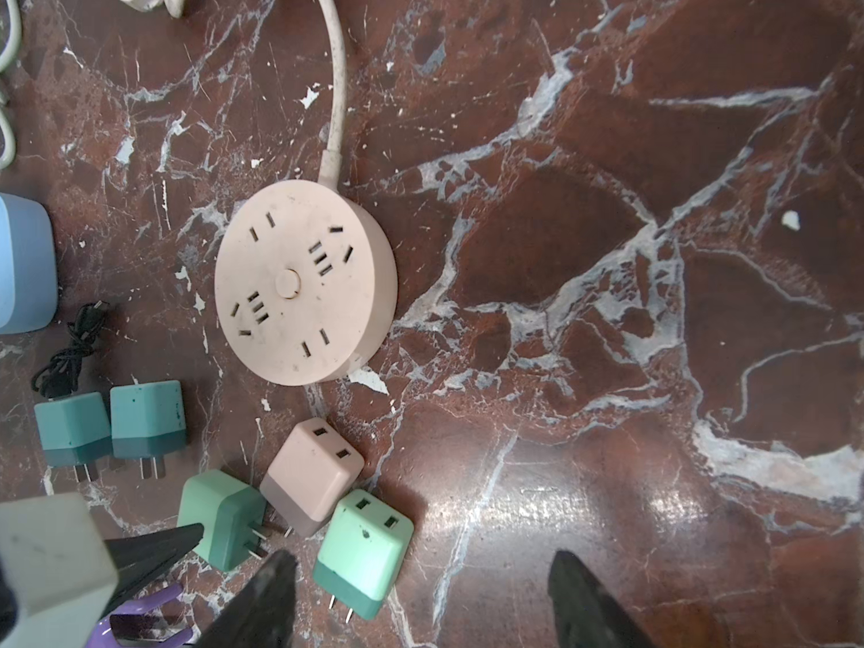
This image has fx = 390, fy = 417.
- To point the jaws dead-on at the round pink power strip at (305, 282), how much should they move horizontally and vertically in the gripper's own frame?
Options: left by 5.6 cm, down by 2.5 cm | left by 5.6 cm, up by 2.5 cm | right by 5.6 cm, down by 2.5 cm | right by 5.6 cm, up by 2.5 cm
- left by 5.6 cm, up by 2.5 cm
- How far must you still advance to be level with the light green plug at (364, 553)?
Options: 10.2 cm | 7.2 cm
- 7.2 cm
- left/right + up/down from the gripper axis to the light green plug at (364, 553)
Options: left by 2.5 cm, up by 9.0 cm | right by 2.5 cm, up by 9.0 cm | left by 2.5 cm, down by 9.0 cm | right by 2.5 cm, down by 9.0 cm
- left by 2.5 cm, down by 9.0 cm
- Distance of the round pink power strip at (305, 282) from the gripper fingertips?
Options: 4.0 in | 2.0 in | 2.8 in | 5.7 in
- 5.7 in
